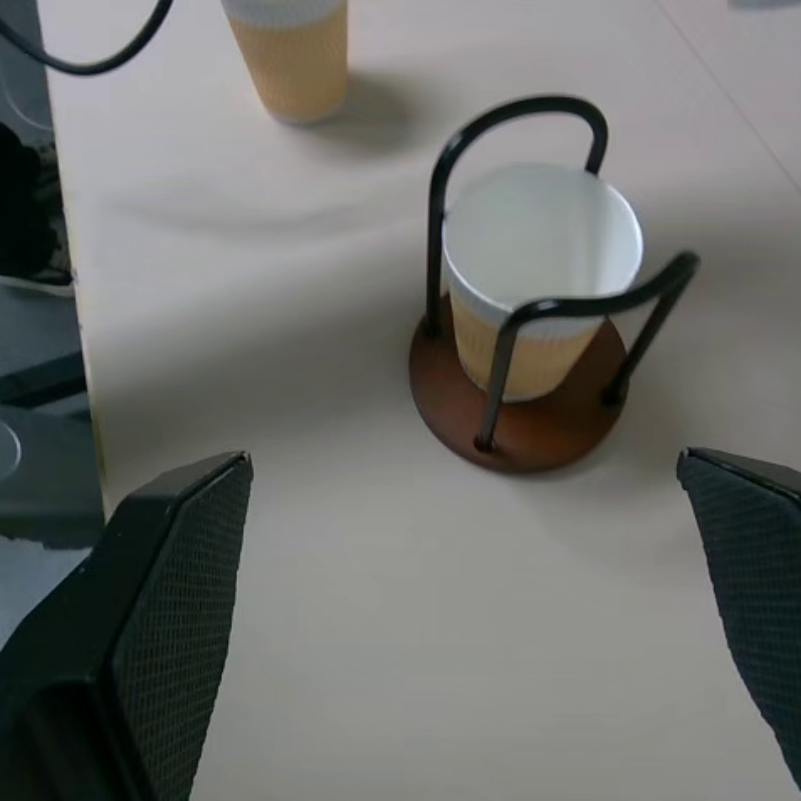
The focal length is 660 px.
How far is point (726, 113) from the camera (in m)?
0.394
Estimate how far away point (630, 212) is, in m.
0.243
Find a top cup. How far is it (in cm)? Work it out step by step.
Location: (294, 41)
Edge pixels: (246, 62), (346, 62)
Apparent span = 346 - 246 = 100 px
Physical span ≈ 5.5 cm
Depth = focal length · physical span / apparent span = 660 · 5.5 / 100 = 36.3 cm
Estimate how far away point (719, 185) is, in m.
0.374
